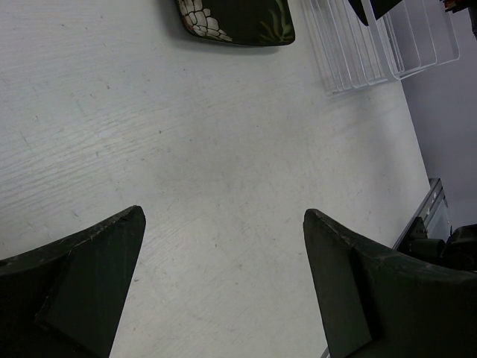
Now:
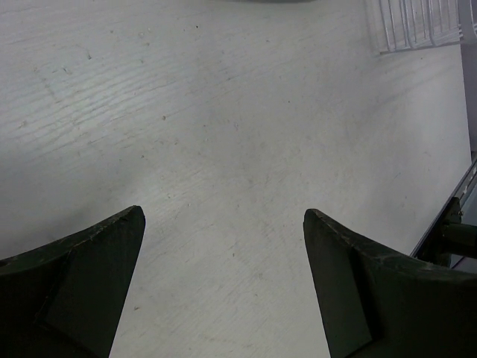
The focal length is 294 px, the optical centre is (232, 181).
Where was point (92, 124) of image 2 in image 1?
[108, 133]
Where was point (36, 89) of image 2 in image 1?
[71, 107]
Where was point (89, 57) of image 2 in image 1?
[108, 88]
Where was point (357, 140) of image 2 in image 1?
[318, 160]
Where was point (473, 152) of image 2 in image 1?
[431, 179]
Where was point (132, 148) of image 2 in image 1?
[136, 152]
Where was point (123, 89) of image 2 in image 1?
[130, 110]
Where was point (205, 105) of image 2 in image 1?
[191, 125]
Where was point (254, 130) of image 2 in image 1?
[230, 145]
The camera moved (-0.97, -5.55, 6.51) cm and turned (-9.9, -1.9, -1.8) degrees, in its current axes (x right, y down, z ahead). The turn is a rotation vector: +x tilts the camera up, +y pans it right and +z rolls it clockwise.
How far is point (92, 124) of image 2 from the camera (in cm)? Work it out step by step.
Same point in image 1: (108, 133)
Lens distortion: small
Without the rotation = (108, 133) rotated by (9.9, 1.9, 1.8) degrees = (116, 76)
Shift in y = 76 - 124 = -48 px
Pixels from centre = 76 - 181 = -105 px
Depth = (focal length * move down - pixels from centre * move ahead) / shift = (294 * (-5.55) - (-105) * 6.51) / (-48) = (-1631.7 - (-683.55)) / (-48) = -948.15 / (-48) = 19.8 cm
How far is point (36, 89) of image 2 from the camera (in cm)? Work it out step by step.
Same point in image 1: (71, 107)
Lens distortion: small
Without the rotation = (71, 107) rotated by (9.9, 1.9, 1.8) degrees = (77, 47)
Shift in y = 47 - 89 = -42 px
Pixels from centre = 47 - 181 = -134 px
Depth = (focal length * move down - pixels from centre * move ahead) / shift = (294 * (-5.55) - (-134) * 6.51) / (-42) = (-1631.7 - (-872.34)) / (-42) = -759.36 / (-42) = 18.1 cm
